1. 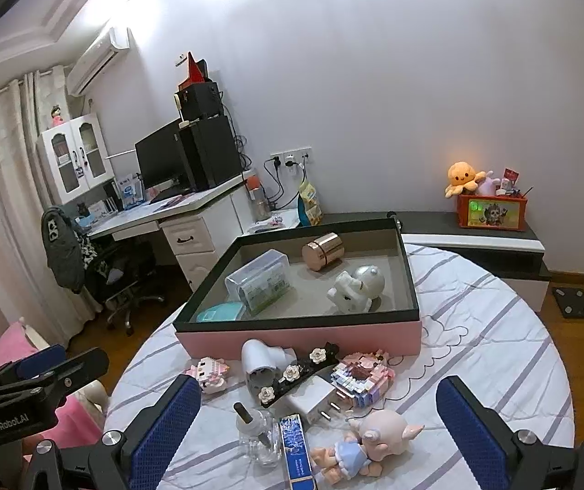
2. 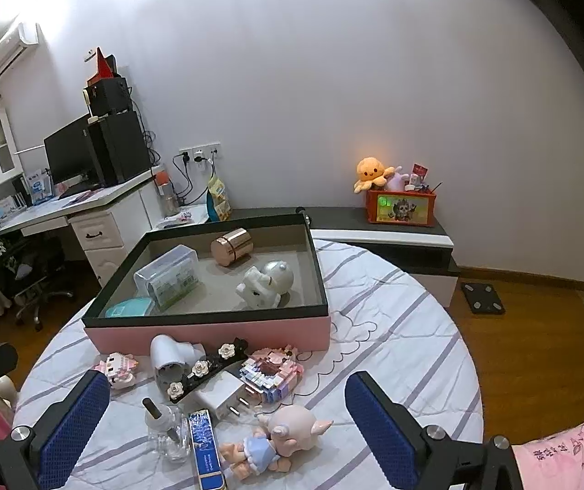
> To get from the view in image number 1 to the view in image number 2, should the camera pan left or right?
Right.
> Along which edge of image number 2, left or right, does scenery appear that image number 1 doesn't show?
Right.
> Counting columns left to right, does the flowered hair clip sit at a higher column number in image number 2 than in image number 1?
No.
